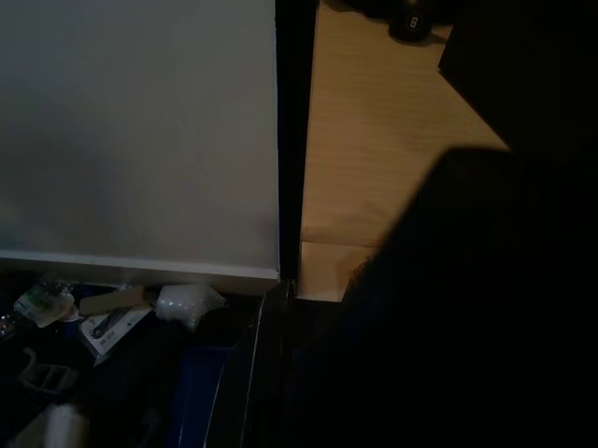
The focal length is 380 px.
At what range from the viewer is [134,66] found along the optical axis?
34.6cm

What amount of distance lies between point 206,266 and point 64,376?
0.278m

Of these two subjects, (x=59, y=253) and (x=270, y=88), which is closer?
(x=270, y=88)

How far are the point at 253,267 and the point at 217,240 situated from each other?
3.85 inches

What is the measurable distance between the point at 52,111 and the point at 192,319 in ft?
1.261

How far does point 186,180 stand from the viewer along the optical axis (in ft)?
1.544

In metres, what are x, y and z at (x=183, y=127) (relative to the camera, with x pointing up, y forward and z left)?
(0.099, 0.401, 0.119)

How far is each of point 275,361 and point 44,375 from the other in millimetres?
697

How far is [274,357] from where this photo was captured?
0.079 meters

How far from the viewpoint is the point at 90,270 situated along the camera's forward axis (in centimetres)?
66.4

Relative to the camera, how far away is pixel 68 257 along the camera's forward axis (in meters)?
0.646

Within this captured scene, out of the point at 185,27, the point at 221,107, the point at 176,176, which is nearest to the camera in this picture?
the point at 185,27

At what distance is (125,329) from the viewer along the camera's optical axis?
2.125 feet

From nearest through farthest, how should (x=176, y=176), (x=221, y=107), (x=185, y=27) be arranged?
(x=185, y=27) < (x=221, y=107) < (x=176, y=176)

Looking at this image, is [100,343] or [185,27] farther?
[100,343]

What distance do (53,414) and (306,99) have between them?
0.600 m

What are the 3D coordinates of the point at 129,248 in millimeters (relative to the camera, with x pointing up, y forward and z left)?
(-45, 618, 271)

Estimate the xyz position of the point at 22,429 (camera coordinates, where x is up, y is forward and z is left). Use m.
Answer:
(-0.313, 0.571, 0.408)

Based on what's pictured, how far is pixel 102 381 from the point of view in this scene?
0.607 m

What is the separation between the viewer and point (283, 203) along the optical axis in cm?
48.1

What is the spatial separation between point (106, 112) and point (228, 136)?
12.5 cm

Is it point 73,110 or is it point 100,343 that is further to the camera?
point 100,343

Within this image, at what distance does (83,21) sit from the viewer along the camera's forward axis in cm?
31.4
